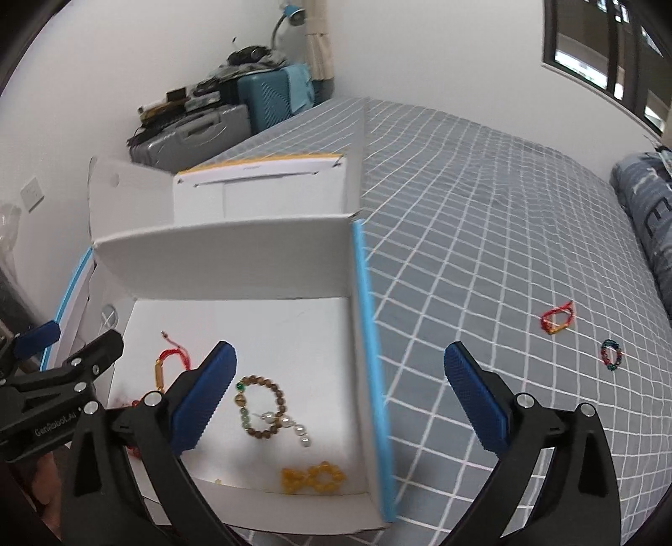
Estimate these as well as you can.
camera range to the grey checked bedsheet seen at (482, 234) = 43 cm
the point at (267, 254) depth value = 25 cm
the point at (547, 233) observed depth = 46 cm
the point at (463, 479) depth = 17 cm
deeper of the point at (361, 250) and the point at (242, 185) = The point at (242, 185)
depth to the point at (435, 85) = 86 cm
